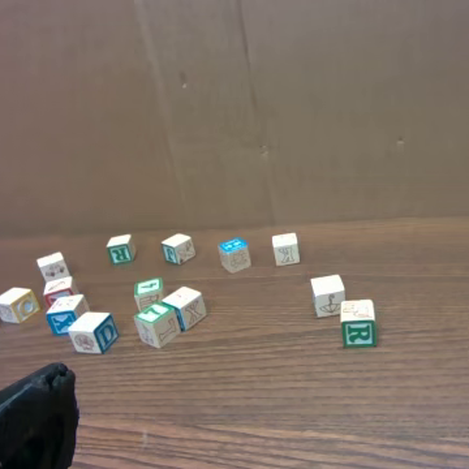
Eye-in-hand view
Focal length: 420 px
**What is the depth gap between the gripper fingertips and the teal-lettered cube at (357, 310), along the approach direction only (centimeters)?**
24.3 cm

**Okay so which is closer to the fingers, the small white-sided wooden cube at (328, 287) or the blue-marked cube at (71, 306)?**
The small white-sided wooden cube

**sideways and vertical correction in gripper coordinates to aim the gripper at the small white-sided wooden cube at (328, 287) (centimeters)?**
3.0 cm to the right; 15.2 cm down

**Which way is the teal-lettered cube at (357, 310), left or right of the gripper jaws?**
Right

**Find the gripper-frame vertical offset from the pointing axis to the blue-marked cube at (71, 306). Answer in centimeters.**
19.0 cm down

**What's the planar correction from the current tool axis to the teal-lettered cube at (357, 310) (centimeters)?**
5.2 cm to the right; 14.9 cm down

